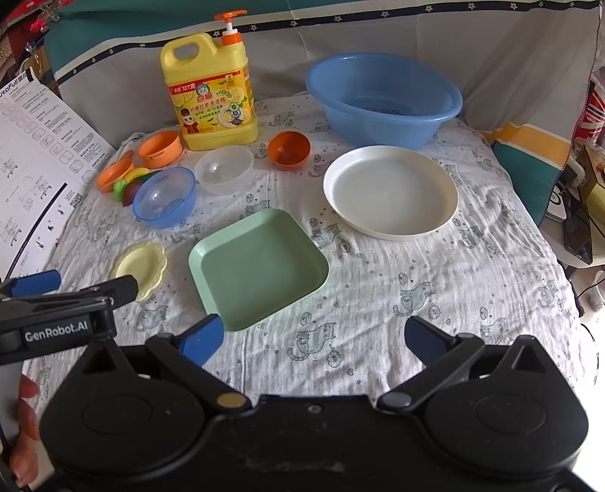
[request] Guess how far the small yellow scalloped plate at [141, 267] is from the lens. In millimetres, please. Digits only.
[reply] 333
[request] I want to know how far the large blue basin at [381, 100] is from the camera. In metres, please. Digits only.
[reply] 0.528
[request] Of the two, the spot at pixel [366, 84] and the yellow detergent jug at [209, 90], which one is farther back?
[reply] spot at pixel [366, 84]
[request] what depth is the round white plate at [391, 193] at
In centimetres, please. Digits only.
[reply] 37.9
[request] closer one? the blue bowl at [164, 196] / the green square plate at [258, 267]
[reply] green square plate
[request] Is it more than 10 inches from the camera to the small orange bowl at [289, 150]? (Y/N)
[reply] Y
